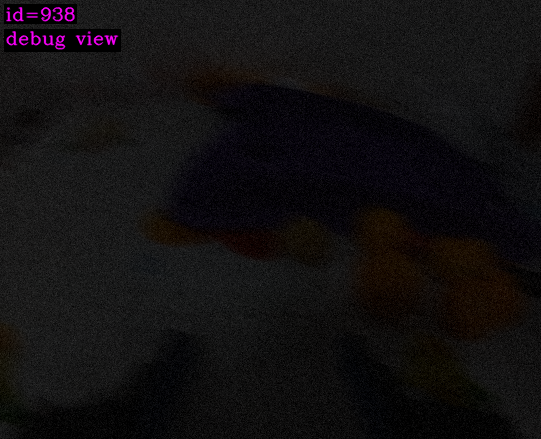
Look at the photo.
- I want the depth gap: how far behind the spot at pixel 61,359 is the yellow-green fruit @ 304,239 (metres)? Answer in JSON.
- {"value_m": 0.062}
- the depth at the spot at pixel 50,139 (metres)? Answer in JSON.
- {"value_m": 0.235}
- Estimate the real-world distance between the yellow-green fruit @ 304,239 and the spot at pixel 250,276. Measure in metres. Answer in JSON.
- {"value_m": 0.035}
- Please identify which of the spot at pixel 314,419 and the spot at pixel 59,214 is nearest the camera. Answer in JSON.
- {"value": "spot at pixel 314,419"}
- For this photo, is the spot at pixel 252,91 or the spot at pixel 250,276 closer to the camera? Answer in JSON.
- {"value": "spot at pixel 250,276"}
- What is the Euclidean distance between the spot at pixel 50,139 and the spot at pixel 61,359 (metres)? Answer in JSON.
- {"value_m": 0.260}
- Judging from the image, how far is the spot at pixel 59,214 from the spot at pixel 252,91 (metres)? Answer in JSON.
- {"value_m": 0.243}
